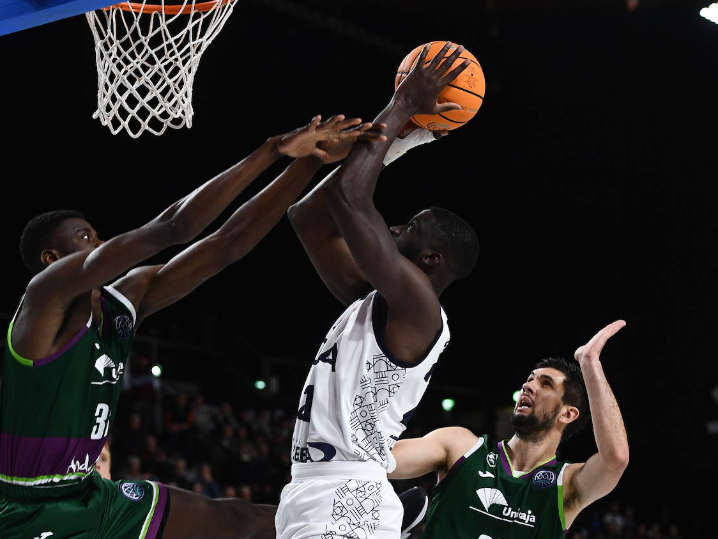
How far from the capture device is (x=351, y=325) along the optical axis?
12.3 feet

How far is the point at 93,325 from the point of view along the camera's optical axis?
4155 millimetres

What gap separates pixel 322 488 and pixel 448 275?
86 centimetres

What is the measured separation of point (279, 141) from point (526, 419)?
1.84m

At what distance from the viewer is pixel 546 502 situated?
186 inches

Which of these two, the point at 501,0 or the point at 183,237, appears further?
the point at 501,0

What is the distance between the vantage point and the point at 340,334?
3.77 metres

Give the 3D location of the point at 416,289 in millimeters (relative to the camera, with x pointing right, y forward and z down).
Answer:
(186, 3594, 64)

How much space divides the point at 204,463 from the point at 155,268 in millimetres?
8609

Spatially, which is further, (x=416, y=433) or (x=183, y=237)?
(x=416, y=433)

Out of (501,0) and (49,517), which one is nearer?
(49,517)

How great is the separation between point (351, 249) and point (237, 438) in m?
10.6

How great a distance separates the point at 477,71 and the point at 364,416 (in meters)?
1.37

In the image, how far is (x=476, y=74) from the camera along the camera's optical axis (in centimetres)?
410

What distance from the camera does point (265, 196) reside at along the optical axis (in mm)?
4286

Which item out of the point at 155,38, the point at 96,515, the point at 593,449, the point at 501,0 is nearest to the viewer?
the point at 96,515

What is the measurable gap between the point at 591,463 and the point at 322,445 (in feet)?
4.89

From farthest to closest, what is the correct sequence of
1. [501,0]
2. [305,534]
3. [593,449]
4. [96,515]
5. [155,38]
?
[593,449]
[501,0]
[155,38]
[96,515]
[305,534]

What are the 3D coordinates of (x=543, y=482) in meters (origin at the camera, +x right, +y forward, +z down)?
(0.80, 4.79, 0.92)

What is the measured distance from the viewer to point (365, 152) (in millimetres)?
3761

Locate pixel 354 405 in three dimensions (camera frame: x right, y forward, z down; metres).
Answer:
(-0.02, 3.64, 0.45)

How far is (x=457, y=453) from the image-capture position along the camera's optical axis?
16.1 feet

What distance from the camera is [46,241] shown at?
13.9ft
